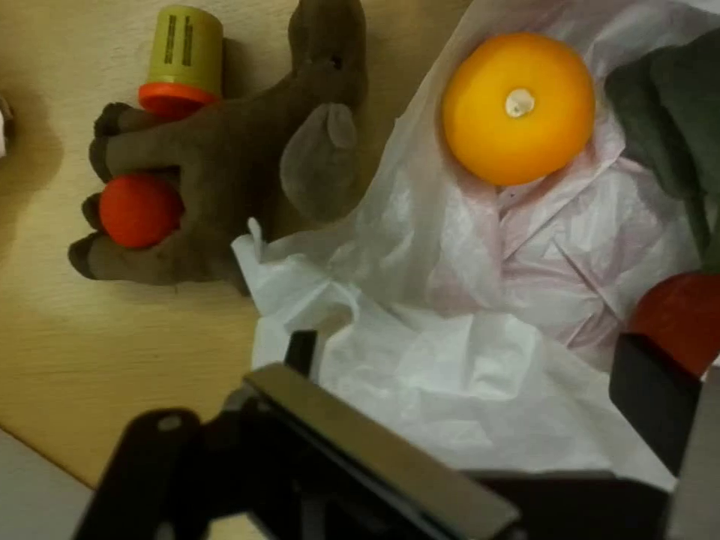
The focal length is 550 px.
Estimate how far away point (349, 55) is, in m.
0.287
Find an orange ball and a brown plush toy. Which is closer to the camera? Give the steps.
Orange ball: pixel (520, 92), depth ≈ 26.3 cm
Brown plush toy: pixel (223, 147), depth ≈ 29.2 cm
Comparison: 26.3 < 29.2
Answer: orange ball
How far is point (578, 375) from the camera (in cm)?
28.4
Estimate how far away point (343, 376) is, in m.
0.303
